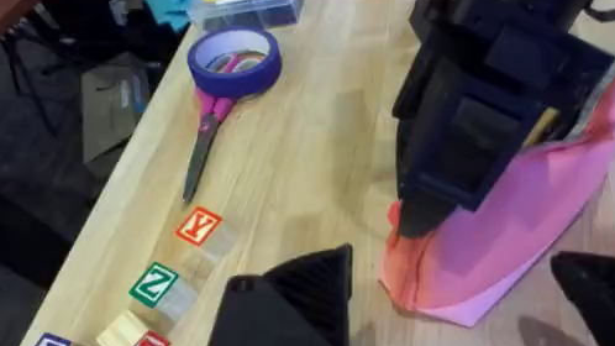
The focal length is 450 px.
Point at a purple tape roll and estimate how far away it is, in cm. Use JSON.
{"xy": [234, 85], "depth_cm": 45.9}
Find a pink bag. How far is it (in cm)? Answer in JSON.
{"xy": [452, 270], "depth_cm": 26.9}
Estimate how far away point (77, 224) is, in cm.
170.9
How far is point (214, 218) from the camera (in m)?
0.355
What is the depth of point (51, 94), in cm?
225.0
